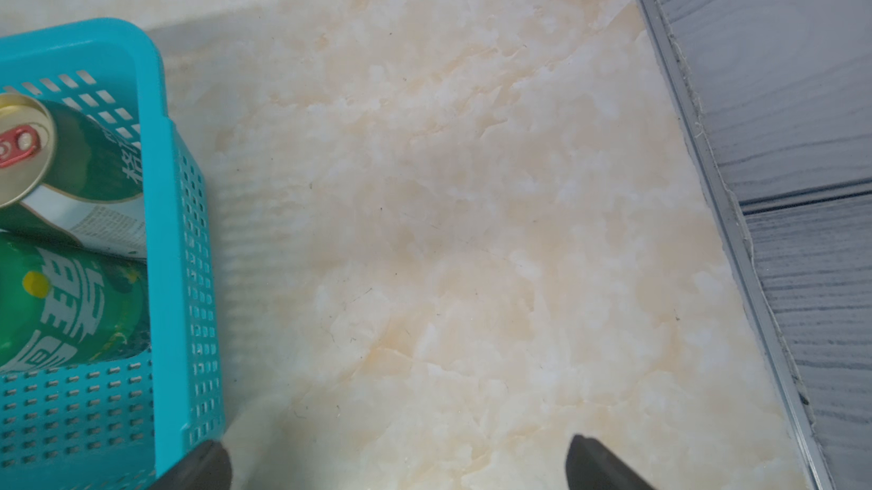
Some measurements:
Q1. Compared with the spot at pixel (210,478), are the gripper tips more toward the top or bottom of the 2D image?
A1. Top.

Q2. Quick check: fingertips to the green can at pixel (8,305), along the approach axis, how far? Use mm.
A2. Approximately 62 mm.

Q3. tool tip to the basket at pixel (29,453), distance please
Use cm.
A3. Approximately 31.0 cm.

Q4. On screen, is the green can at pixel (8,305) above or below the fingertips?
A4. Above.

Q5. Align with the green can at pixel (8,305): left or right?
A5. Left.

